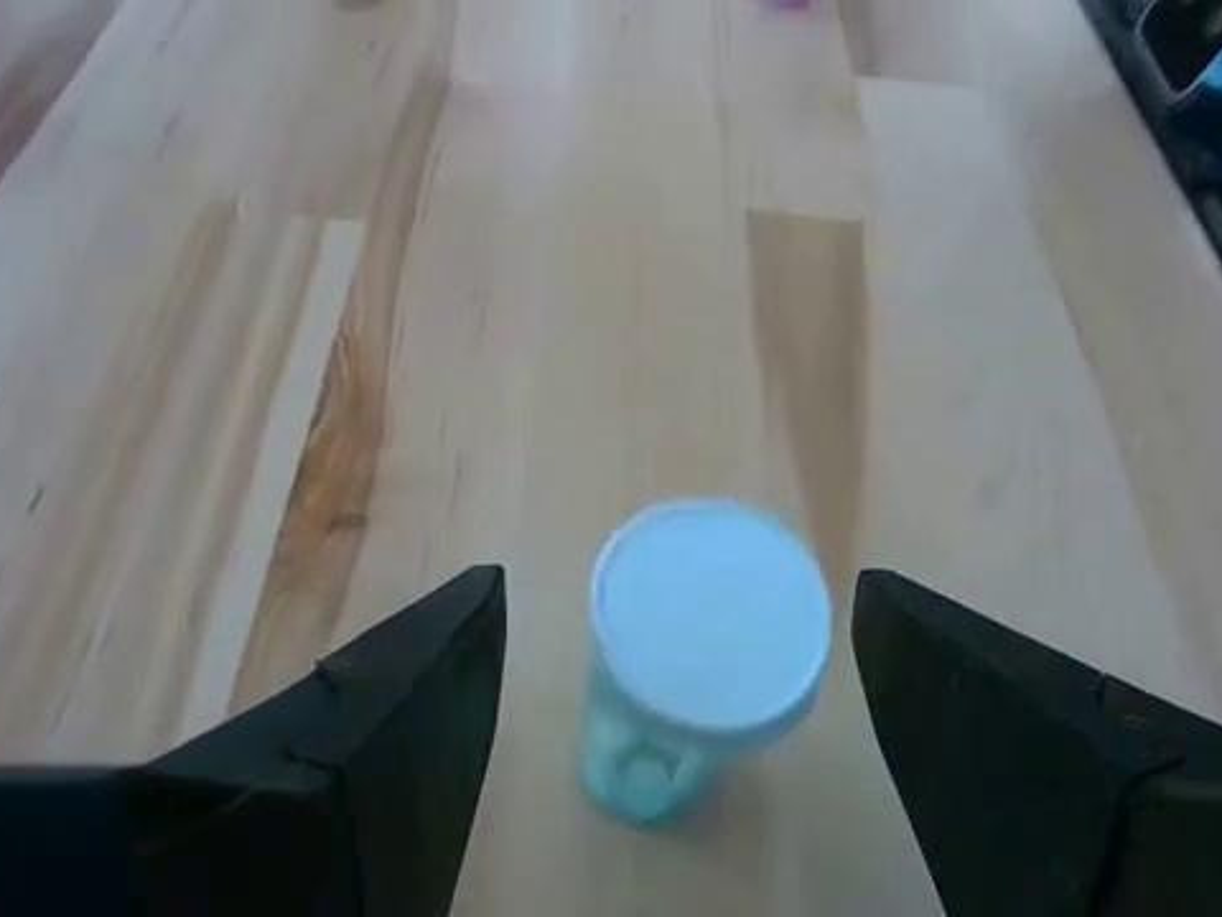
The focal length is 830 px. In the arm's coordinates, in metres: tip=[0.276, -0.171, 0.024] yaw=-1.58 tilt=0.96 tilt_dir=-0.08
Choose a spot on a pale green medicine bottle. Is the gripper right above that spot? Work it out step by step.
Pale green medicine bottle: at (706, 661)
Spot straight below the gripper: (697, 608)
Gap right in the picture ≈ -0.003 m
Gap up in the picture ≈ -0.015 m
Picture right, in the arm's axes = (cos(yaw), sin(yaw)) = (cos(-1.58), sin(-1.58)) = (-0.009, -1.000)
Picture up, in the arm's axes = (-sin(yaw), cos(yaw)) = (1.000, -0.009)
Move = gap right × picture right + gap up × picture up = -0.003 × (-0.009, -1.000) + (-0.015) × (1.000, -0.009) = (-0.015, 0.003) m
New position = tip + move = (0.276, -0.171) + (-0.015, 0.003) = (0.261, -0.168) m
Distance to move = √((-0.015)² + 0.003²) = 0.015 m
Lined up (within 0.02 m)? 0.015 < 0.02, so yes
